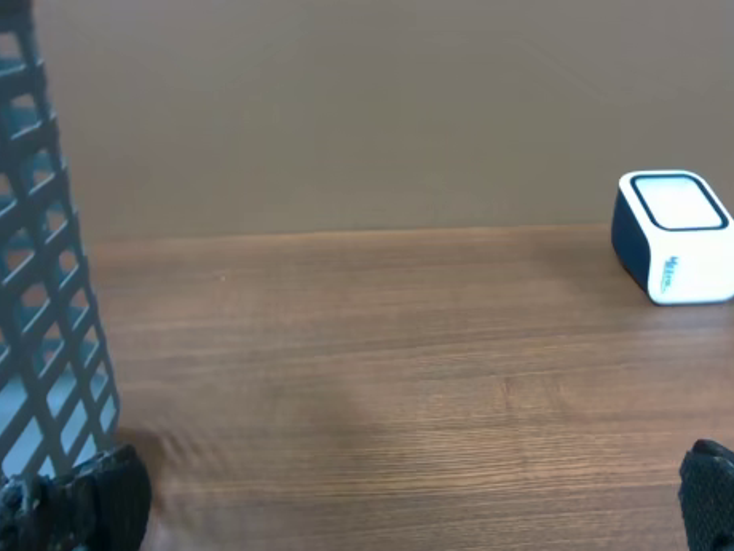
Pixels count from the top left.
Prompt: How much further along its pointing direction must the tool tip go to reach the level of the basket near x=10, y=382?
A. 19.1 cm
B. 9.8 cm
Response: B.

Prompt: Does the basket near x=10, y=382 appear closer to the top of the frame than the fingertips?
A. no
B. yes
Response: B.

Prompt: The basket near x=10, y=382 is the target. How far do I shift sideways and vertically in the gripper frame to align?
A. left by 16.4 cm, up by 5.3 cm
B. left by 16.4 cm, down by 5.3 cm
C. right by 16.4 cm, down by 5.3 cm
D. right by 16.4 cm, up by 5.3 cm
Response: B.

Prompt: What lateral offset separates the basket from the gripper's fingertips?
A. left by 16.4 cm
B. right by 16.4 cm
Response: A.

